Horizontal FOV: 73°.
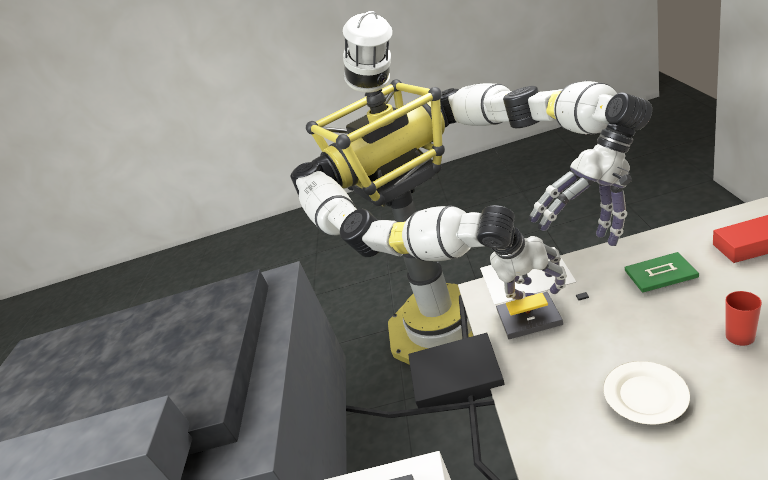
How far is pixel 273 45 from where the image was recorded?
3731 mm

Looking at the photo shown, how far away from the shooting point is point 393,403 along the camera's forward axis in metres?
2.420

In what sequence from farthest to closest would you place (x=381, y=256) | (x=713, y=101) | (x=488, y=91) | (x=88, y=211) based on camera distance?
1. (x=88, y=211)
2. (x=713, y=101)
3. (x=381, y=256)
4. (x=488, y=91)

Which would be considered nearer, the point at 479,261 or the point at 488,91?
the point at 488,91

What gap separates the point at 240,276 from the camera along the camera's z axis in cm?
133.8

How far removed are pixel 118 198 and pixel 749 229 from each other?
4277mm

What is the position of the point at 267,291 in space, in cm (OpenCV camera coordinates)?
(-30.2, 13.4, 135.0)

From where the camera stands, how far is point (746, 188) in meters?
2.769

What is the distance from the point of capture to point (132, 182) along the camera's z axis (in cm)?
421.1

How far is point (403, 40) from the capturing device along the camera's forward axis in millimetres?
3772

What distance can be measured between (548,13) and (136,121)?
3.155m

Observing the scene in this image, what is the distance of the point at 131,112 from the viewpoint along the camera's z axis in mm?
3914

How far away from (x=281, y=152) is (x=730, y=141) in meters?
3.013

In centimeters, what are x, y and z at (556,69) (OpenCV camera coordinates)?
(131.2, -129.7, 395.8)

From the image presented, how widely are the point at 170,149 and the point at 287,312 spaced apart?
3.302 m

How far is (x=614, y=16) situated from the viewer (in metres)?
3.783

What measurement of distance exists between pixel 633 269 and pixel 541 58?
9.220 ft

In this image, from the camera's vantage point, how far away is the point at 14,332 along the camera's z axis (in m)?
4.132

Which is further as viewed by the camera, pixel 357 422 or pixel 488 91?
pixel 357 422

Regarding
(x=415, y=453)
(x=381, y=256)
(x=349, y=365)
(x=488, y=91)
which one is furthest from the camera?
(x=381, y=256)

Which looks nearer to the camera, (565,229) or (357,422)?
(357,422)

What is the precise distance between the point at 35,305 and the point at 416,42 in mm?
3819

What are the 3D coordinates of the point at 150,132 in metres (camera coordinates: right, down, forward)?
(-1.797, -0.827, 4.005)
